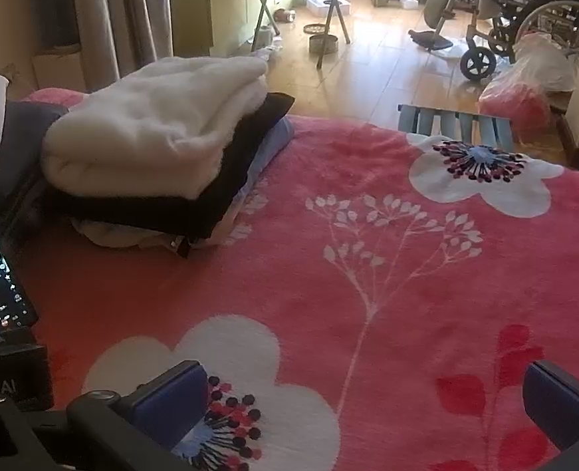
Along the camera's viewing axis, the spot at (197, 355) is 45.2 cm out.
The photo places the spot at (558, 120) at a depth of 166.4 cm.
The Euclidean distance from the spot at (180, 354) to the spot at (447, 436) measures 25.3 cm.
